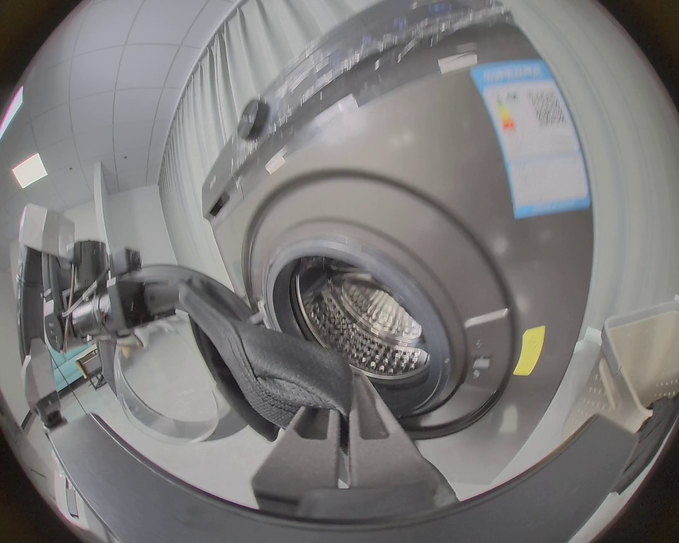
How far would I have to move to get from point (196, 256) to point (390, 340) in a straight line (millimetres)? Answer in JSON. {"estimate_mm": 2448}
Please tell me the depth of point (314, 108) as seen from the camera. Answer in millimetres. Answer in JSON. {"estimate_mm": 143}
Estimate the camera's range to point (173, 217). Answer in millimetres. Answer in JSON. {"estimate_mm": 2362}
depth of point (399, 315)
Answer in millimetres. Answer in JSON. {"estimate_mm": 549}
Verify: point (241, 156) has smaller depth from the camera than point (417, 298). Answer in JSON. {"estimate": false}
What is the direct line distance between point (314, 108) and point (417, 298) (millimetres)? Answer in JSON. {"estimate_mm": 212}
